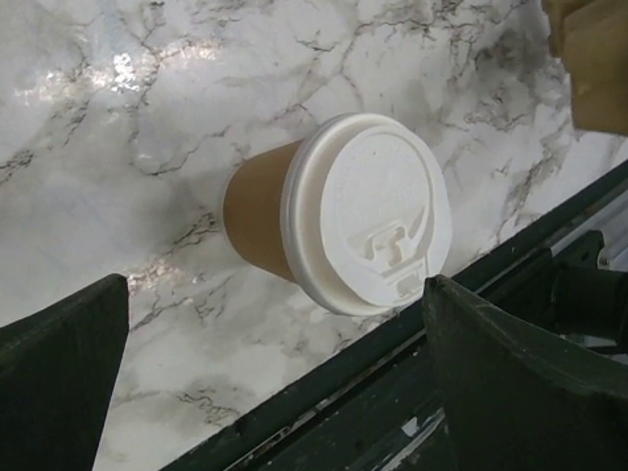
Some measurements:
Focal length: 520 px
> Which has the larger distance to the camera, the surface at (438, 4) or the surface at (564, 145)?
That would be the surface at (564, 145).
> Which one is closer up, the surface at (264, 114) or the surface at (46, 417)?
Should be the surface at (46, 417).
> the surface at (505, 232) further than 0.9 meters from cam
No.
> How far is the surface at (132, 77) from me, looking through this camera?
The depth is 0.250 meters.
